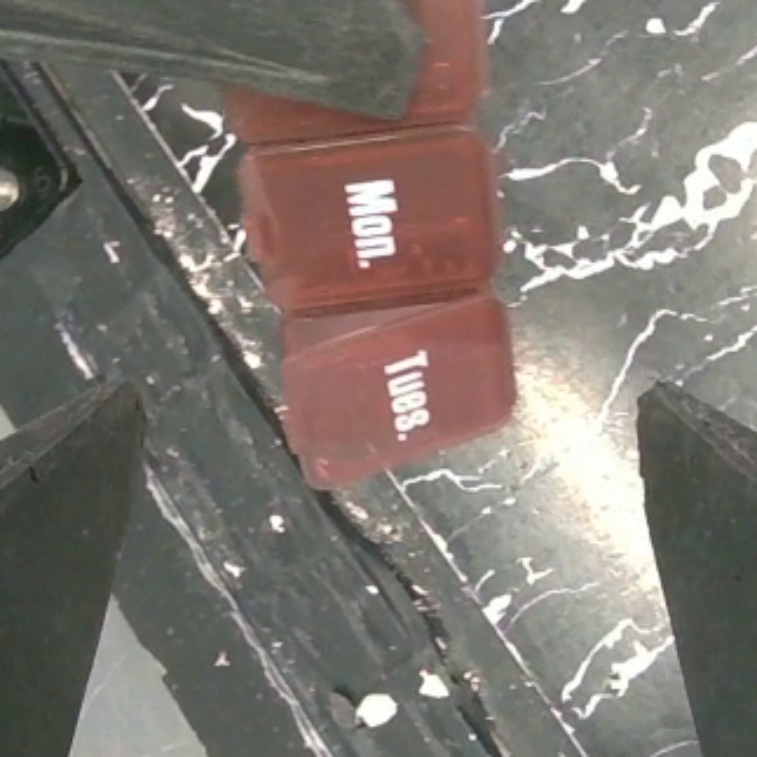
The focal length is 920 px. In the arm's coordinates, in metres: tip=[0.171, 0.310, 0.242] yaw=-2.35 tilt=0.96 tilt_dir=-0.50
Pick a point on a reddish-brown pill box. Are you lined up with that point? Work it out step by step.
Reddish-brown pill box: pixel (385, 387)
Going straight down, the gripper lands at: (400, 400)
Gap right in the picture ≈ -0.002 m
Gap up in the picture ≈ 0.002 m
Picture right, in the arm's axes = (cos(yaw), sin(yaw)) = (cos(-2.35), sin(-2.35)) = (-0.703, -0.711)
Picture up, in the arm's axes = (-sin(yaw), cos(yaw)) = (0.711, -0.703)
Move = gap right × picture right + gap up × picture up = -0.002 × (-0.703, -0.711) + 0.002 × (0.711, -0.703) = (0.003, 0.000) m
Target = tip + move = (0.171, 0.310) + (0.003, 0.000) = (0.174, 0.310) m
Length of the move = √(0.003² + 0.000²) = 0.003 m
Lined up (within 0.02 m)? 0.003 < 0.02, so yes
